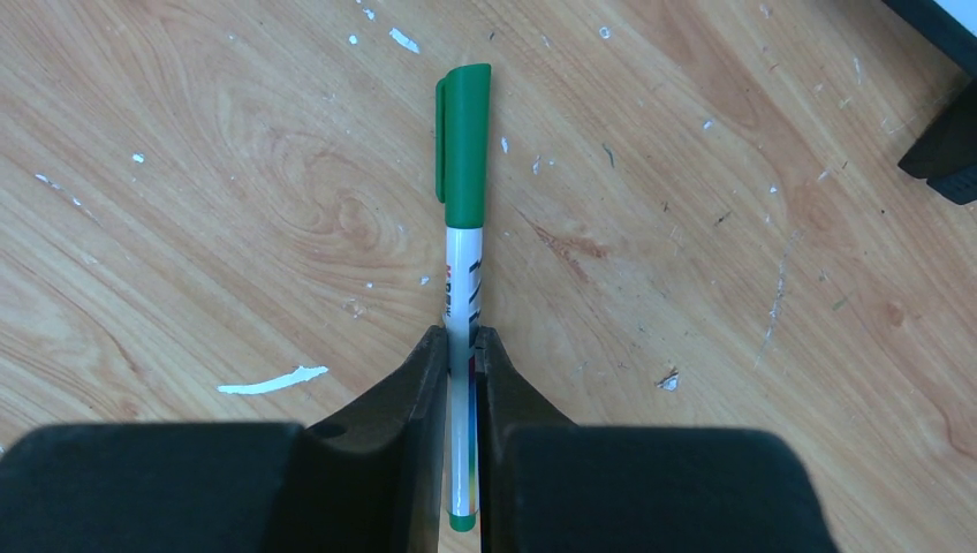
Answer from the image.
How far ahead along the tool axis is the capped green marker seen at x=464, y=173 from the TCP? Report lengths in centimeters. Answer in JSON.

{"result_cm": 2}

